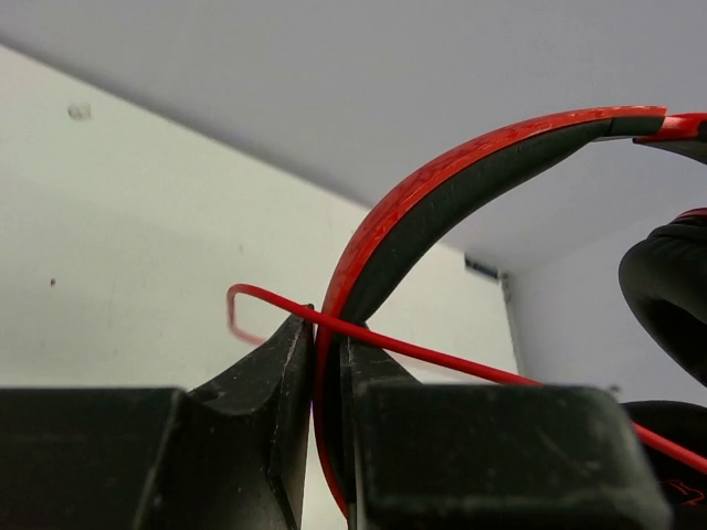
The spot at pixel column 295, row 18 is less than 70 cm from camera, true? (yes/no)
Yes
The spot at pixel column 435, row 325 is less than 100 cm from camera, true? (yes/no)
Yes
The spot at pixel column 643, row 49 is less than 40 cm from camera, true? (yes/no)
No
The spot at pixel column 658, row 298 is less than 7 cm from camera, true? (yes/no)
No
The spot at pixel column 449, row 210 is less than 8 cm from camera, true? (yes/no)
No
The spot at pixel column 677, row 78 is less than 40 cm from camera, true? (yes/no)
No
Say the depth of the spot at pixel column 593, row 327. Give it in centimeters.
82.7
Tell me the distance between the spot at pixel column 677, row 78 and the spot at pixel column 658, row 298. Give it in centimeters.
59.0
